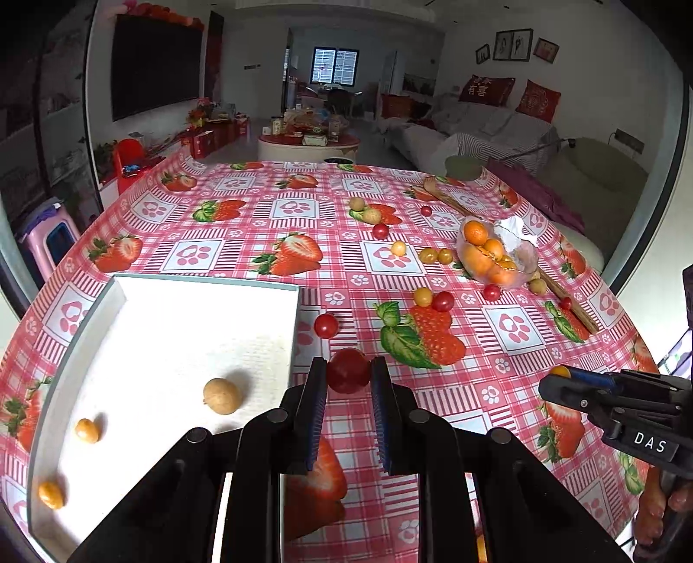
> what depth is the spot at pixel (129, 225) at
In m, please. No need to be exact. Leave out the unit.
0.29
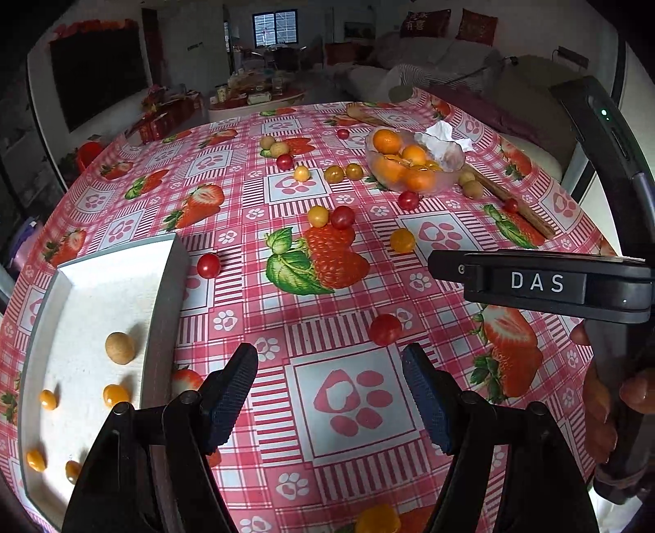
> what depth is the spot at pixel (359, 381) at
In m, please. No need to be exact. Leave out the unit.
0.15
